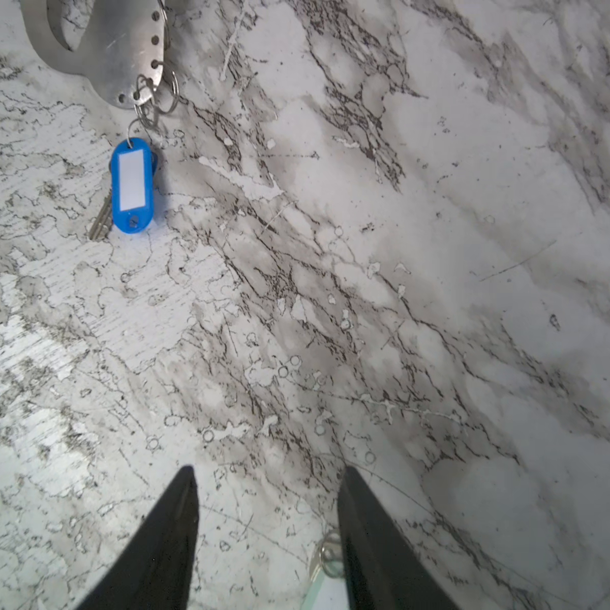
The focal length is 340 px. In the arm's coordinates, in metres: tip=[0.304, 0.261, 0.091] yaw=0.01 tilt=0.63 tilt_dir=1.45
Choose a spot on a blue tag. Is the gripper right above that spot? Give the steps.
Blue tag: at (134, 161)
Spot straight below the gripper: (251, 427)
Offset right in the picture ≈ -0.060 m
Offset up in the picture ≈ 0.123 m
Picture right, in the arm's axes = (cos(yaw), sin(yaw)) = (cos(0.01), sin(0.01)) = (1.000, 0.010)
Picture up, in the arm's axes = (-sin(yaw), cos(yaw)) = (-0.010, 1.000)
Move = offset right × picture right + offset up × picture up = -0.060 × (1.000, 0.010) + 0.123 × (-0.010, 1.000) = (-0.061, 0.122) m
New position = tip + move = (0.304, 0.261) + (-0.061, 0.122) = (0.243, 0.383) m
Length of the move = √((-0.061)² + 0.122²) = 0.136 m
Lined up (within 0.02 m)? 0.136 ≥ 0.02, so no
